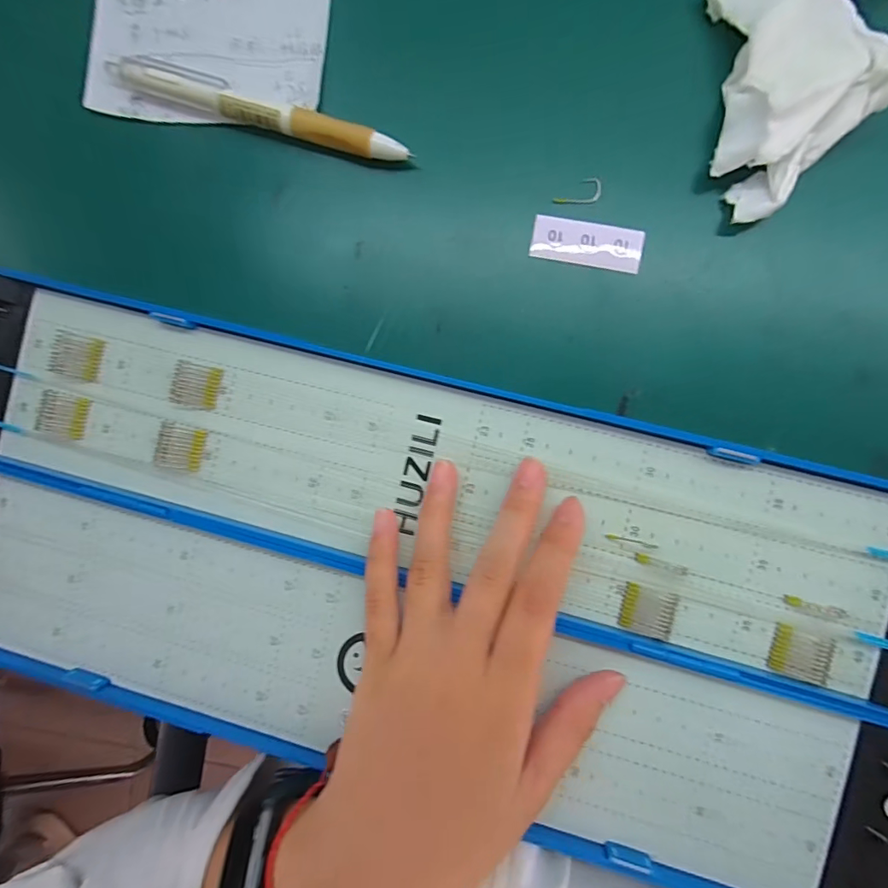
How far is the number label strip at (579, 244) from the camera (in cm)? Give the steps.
Edges: (531, 235), (642, 254)
Real span across the line of sight ~ 4.9 cm
Apparent span = sqrt((642 - 531)**2 + (254 - 235)**2) = 113 px
Focal length ~ 480 px
Depth = focal length * real span / apparent span = 480 * 4.9 / 113 = 20.8 cm
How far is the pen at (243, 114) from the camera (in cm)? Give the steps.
Edges: (114, 73), (411, 155)
Real span across the line of sight ~ 13.7 cm
Apparent span = sqrt((411 - 114)**2 + (155 - 73)**2) = 308 px
Depth = focal length * real span / apparent span = 480 * 13.7 / 308 = 21.4 cm
